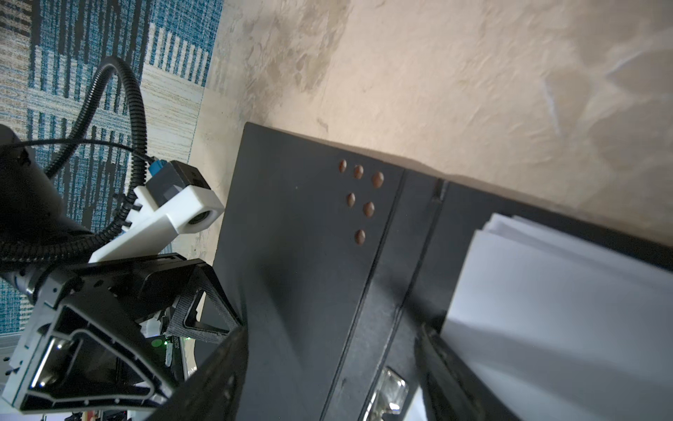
Q: From the camera, which is not to the left of the other, the files near x=565, y=309 or the metal spine clip near x=391, y=393?
A: the files
Q: Which way could the metal spine clip near x=391, y=393 slide in the image and risk hitting the files near x=565, y=309, left or right?
A: right
